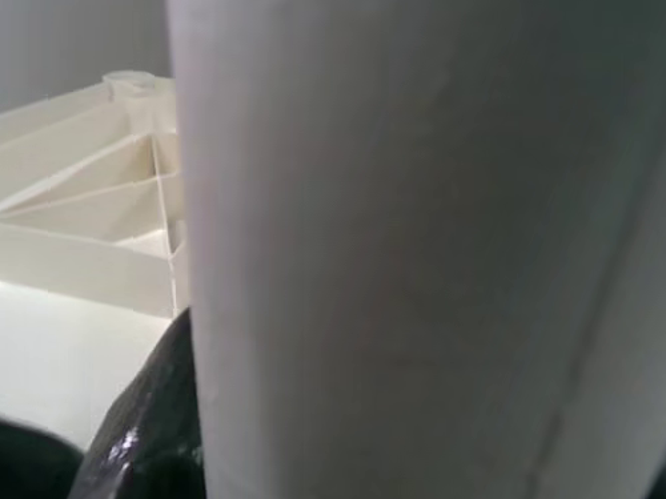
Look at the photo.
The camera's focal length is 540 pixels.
### If I'm looking through this camera, how far away is the leg seen at column 409, row 245?
Roughly 4.7 cm.

### does the camera sit more than 2.1 cm from the spot at pixel column 641, row 176
Return a boolean.
True

### Distance of the spot at pixel column 331, row 73 from the lens?
Roughly 4.3 cm.

### More than 10 cm between the camera and the spot at pixel column 481, row 324? Return a boolean.
False

### What's the distance between the spot at pixel column 632, row 148 and the leg seen at column 409, row 245?
Roughly 1.9 cm.

### How far away from the viewer does the spot at pixel column 629, row 178 sit?
Roughly 4.5 cm.

### Estimate the distance between the camera and the spot at pixel column 632, row 148.
Roughly 4.4 cm.

### Estimate how far from the lens the spot at pixel column 608, row 68 is.
Roughly 4.2 cm.

